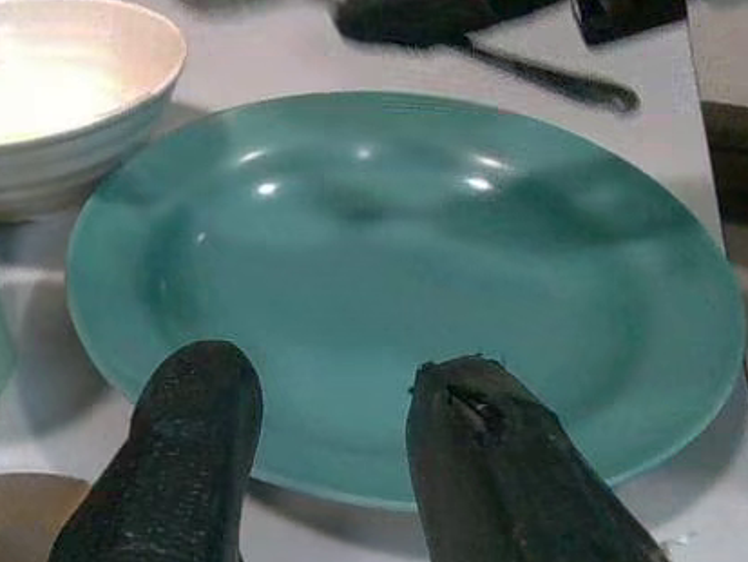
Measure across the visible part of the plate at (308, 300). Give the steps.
True span: about 22.4 cm
Endpoints: (69, 300), (739, 300)
Apparent span = 739 - 69 = 670 px
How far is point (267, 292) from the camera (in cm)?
28.8
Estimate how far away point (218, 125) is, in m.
0.336
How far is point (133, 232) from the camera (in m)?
0.286
